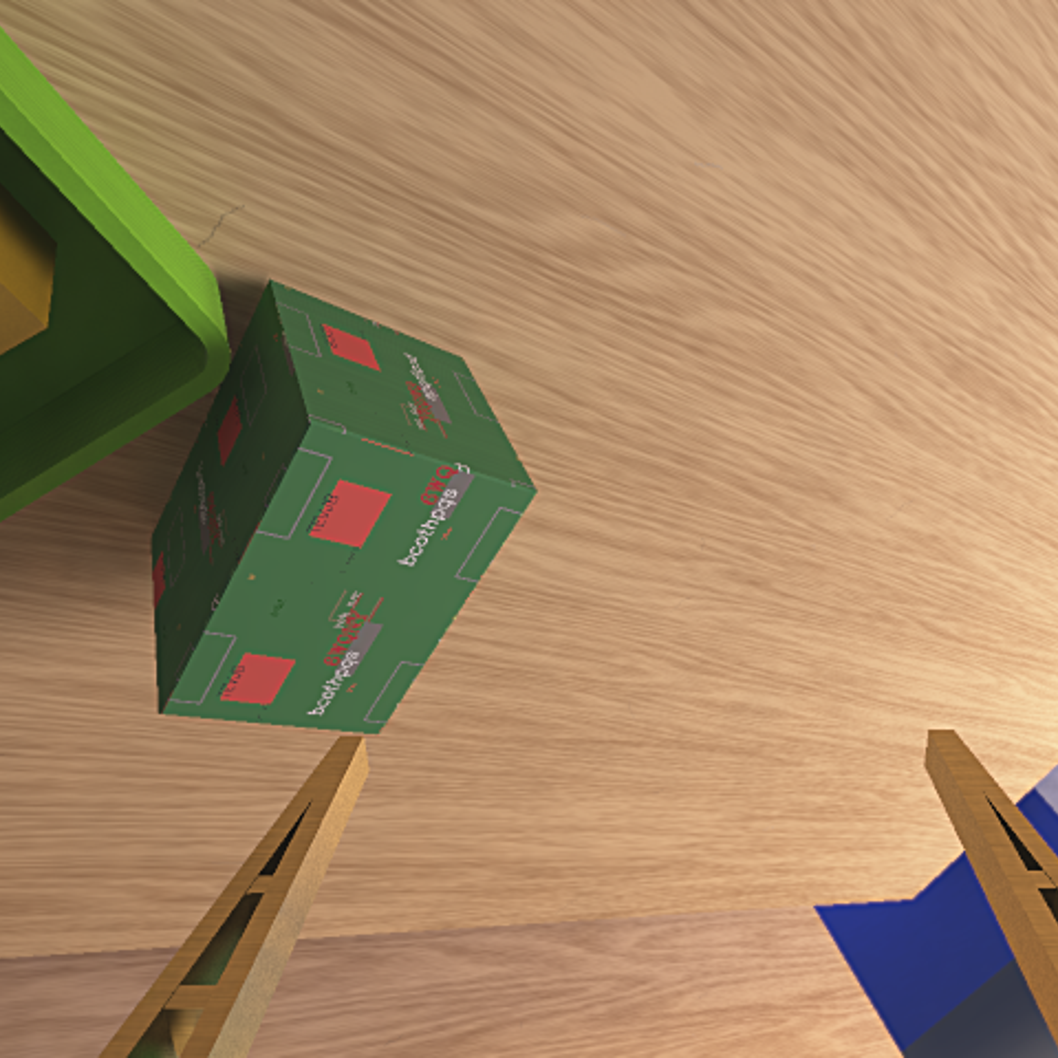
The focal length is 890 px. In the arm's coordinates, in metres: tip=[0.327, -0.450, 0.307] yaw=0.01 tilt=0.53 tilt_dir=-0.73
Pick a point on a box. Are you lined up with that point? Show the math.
Box: at (327, 523)
Going straight down, the gripper lands at: (348, 184)
Offset right in the image ~ -0.037 m
Offset up in the image ~ -0.062 m
Image right, in the arm's axes = (cos(yaw), sin(yaw)) = (cos(0.01), sin(0.01)) = (1.000, 0.010)
Image up, in the arm's axes = (-sin(yaw), cos(yaw)) = (-0.010, 1.000)
Move = offset right * image right + offset up * image up = -0.037 * (1.000, 0.010) + (-0.062) * (-0.010, 1.000) = (-0.036, -0.062) m
New position = tip + move = (0.327, -0.450) + (-0.036, -0.062) = (0.291, -0.512) m
Distance to move = sqrt((-0.036)**2 + (-0.062)**2) = 0.072 m
Lined up (within 0.02 m)? 0.072 >= 0.02, so no
